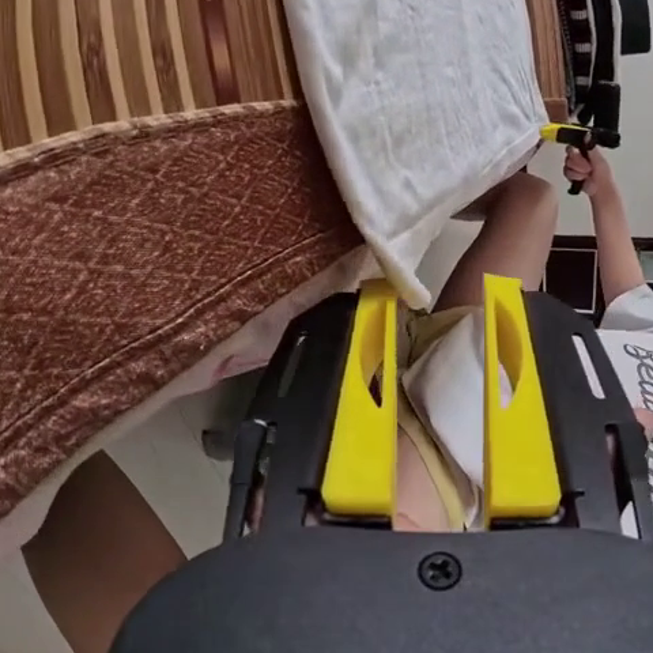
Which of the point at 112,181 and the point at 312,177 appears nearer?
the point at 112,181

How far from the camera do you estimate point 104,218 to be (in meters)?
0.103

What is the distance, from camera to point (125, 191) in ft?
0.351

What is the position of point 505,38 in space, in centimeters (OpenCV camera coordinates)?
(21.6, -38.4, 38.0)

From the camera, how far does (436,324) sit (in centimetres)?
76.3

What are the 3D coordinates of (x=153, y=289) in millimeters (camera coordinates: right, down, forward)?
(-56, -10, 119)

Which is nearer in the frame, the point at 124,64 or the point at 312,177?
the point at 124,64

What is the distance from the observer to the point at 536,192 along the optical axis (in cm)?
72.3

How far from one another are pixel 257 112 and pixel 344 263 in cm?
8.8

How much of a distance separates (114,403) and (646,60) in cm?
334.2

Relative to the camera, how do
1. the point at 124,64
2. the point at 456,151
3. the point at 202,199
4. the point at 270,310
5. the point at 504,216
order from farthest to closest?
1. the point at 504,216
2. the point at 456,151
3. the point at 270,310
4. the point at 202,199
5. the point at 124,64

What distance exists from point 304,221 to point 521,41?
0.570 meters

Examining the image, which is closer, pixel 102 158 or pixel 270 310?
pixel 102 158

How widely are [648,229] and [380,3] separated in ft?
11.143

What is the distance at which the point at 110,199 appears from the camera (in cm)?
10.4

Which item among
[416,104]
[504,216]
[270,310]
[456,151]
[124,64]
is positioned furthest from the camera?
[504,216]

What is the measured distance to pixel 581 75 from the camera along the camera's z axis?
0.800 meters

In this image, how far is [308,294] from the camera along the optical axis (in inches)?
7.29

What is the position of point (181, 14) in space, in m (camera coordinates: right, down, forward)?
(-0.060, -0.104, 0.107)

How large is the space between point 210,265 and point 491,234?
0.728m

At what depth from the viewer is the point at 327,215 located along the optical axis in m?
0.185

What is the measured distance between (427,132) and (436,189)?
42mm

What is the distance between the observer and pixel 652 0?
136.5cm
